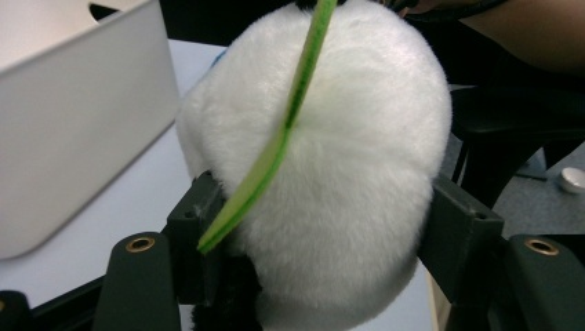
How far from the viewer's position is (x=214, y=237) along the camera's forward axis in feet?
0.241

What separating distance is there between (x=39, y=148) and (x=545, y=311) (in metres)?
0.296

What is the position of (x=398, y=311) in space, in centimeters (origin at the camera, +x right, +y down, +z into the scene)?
(8.7, 11.9, 24.5)

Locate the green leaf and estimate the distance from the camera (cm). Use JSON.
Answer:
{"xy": [290, 124], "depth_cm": 8.1}

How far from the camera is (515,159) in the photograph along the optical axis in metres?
0.422

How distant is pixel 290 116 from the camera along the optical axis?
3.18 inches

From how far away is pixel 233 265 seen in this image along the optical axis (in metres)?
0.084

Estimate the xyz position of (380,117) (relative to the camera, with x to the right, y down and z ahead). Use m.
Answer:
(0.024, -0.013, 0.081)

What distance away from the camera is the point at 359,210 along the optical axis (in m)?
0.080

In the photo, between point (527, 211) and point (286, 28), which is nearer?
point (286, 28)

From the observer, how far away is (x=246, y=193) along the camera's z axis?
0.255 ft

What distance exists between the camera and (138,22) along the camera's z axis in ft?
0.892

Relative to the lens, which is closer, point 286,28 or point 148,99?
point 286,28

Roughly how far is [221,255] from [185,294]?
0.52 inches

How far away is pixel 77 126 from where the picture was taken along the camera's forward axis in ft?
0.815

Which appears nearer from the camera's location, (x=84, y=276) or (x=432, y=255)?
(x=432, y=255)

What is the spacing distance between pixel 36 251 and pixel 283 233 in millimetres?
287
